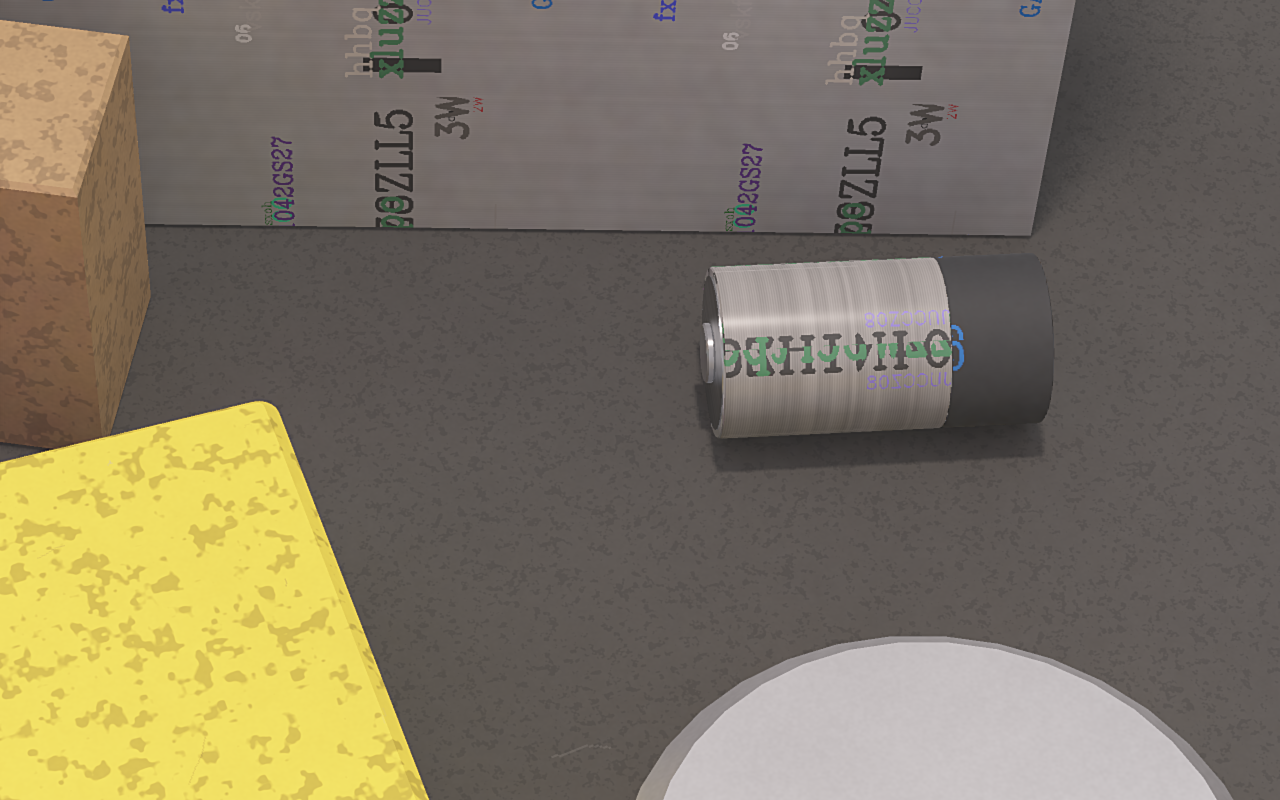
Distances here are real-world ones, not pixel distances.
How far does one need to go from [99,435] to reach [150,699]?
3.11 inches

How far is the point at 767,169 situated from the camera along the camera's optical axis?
0.563m

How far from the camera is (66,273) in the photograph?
0.508 metres

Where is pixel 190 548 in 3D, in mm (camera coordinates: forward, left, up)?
(481, 60, -20)

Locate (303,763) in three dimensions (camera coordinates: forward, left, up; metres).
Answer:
(0.460, 0.043, -0.047)

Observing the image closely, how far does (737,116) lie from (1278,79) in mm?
106

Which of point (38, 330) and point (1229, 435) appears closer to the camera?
point (38, 330)

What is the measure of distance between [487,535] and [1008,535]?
7.8cm

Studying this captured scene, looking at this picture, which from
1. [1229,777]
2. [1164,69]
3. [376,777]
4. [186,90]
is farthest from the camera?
[1164,69]

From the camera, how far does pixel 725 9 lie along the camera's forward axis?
537mm

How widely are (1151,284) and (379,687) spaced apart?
0.165m

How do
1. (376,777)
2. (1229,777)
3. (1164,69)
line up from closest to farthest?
1. (376,777)
2. (1229,777)
3. (1164,69)

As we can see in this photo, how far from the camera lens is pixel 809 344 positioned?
529 mm

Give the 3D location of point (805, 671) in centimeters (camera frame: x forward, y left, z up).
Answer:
(47.6, -2.2, -3.6)

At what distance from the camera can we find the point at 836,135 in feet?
1.830

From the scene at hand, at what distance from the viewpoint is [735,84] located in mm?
549

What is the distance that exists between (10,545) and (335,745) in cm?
5.5

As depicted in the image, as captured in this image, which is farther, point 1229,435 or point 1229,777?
point 1229,435

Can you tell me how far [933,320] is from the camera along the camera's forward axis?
1.744 ft

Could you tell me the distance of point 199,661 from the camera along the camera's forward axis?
469 mm

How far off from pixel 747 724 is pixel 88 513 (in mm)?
94

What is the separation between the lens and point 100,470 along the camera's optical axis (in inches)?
19.27
